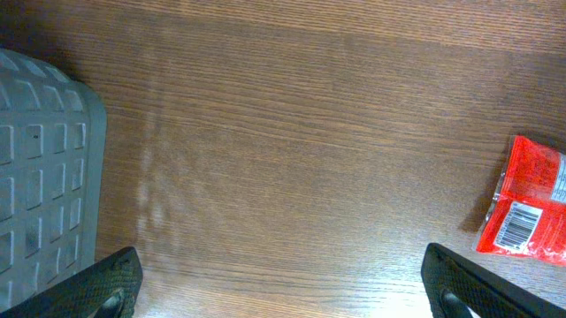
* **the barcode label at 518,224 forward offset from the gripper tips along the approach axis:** 134 mm
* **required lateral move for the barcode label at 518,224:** right
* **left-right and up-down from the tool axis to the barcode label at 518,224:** 212 mm right, then 93 mm down
